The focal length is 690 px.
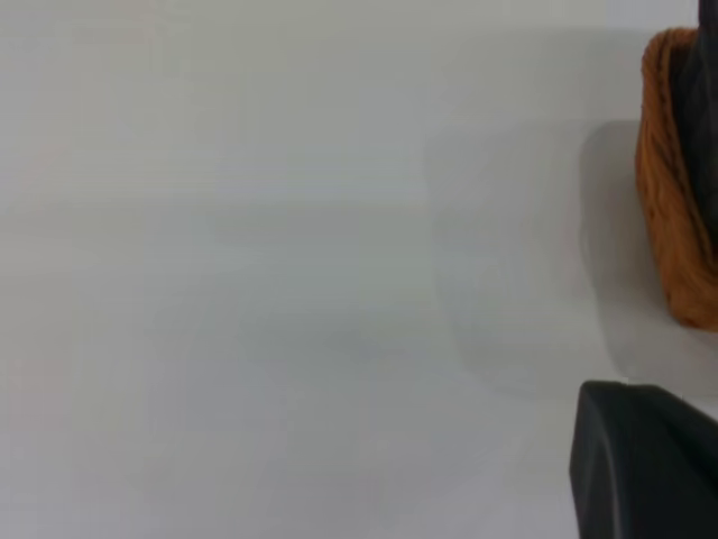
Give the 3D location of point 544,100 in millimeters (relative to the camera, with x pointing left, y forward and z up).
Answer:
(-131, 510, 131)

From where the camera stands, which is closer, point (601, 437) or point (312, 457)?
point (601, 437)

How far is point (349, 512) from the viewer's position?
37.2 cm

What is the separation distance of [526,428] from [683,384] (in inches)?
3.84

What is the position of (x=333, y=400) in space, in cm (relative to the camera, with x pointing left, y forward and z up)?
(1.9, 40.5, -7.3)

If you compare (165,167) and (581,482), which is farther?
(165,167)

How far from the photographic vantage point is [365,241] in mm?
453

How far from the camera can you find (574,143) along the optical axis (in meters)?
0.49

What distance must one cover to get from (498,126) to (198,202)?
22.0 centimetres

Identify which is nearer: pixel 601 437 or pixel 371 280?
pixel 601 437

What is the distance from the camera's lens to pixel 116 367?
397 mm

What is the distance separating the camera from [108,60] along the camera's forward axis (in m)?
0.50

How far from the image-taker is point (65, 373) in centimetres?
39.4

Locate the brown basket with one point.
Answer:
[671, 215]

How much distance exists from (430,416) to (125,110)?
29.7 centimetres

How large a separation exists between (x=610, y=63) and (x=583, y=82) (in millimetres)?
27

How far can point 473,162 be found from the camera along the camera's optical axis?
1.592 feet

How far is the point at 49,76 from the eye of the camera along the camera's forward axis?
0.49 m
